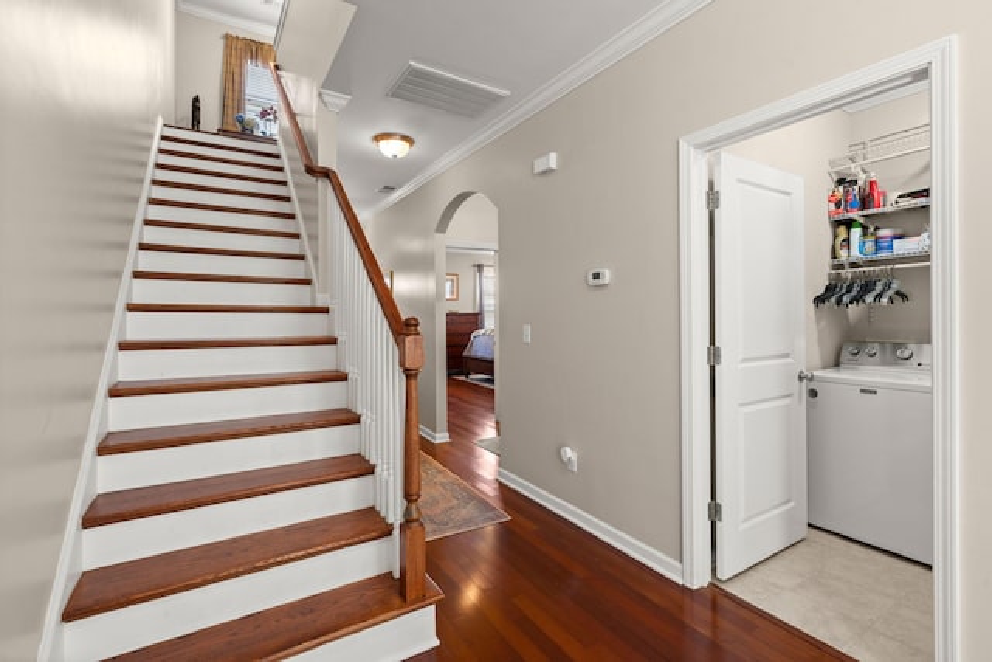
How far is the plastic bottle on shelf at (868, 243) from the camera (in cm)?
283.6
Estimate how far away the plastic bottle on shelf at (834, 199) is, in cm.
300.0
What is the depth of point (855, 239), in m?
2.885
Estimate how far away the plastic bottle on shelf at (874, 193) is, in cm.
285.2
